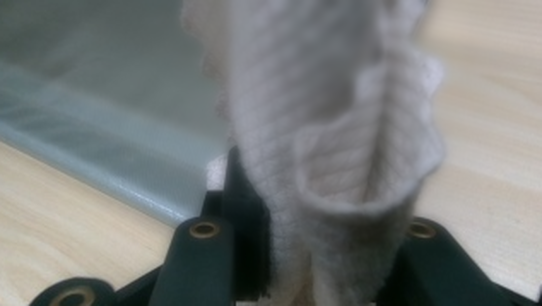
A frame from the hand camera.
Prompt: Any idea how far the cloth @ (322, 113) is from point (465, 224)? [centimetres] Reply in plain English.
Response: Around 11.5 cm.

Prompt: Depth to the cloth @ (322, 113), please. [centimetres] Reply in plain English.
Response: About 6.4 cm.

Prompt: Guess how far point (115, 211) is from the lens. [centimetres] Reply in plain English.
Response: Its depth is about 16.0 cm.

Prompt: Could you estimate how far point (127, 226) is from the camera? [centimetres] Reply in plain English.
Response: That's 15.5 cm.

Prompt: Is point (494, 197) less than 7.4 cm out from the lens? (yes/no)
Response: No.

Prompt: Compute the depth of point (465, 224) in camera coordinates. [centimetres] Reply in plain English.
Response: About 15.0 cm from the camera.

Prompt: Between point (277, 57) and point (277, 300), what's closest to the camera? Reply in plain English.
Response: That's point (277, 57).

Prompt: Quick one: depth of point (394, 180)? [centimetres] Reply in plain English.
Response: About 6.4 cm from the camera.

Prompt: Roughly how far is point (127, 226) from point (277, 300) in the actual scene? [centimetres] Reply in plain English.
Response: Approximately 9.4 cm.

